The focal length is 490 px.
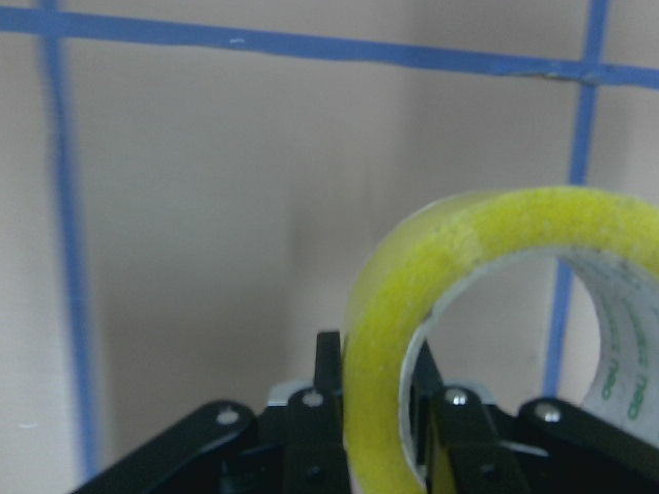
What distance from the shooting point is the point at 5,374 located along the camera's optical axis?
218 millimetres

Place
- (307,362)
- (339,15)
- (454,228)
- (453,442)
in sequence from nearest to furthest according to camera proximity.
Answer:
(453,442) < (454,228) < (339,15) < (307,362)

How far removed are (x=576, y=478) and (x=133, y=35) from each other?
0.212m

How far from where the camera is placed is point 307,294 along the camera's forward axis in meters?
0.227

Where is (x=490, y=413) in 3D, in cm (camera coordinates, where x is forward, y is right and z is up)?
(10.8, 3.6, -3.7)

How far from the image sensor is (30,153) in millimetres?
202

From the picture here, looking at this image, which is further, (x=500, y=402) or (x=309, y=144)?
(x=500, y=402)

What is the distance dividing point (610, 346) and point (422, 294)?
0.090 m

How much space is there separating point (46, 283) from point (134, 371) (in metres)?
0.055

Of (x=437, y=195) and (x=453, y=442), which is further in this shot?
(x=437, y=195)

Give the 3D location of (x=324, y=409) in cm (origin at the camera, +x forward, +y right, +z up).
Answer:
(11.1, -0.1, -3.7)

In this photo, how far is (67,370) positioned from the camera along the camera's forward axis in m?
0.221

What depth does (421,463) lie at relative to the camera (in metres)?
0.122

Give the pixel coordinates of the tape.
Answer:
(454, 309)

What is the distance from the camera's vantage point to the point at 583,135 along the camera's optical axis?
0.749 ft

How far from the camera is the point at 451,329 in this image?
0.782ft

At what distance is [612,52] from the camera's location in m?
0.223

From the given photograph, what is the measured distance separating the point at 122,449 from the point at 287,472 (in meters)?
0.184
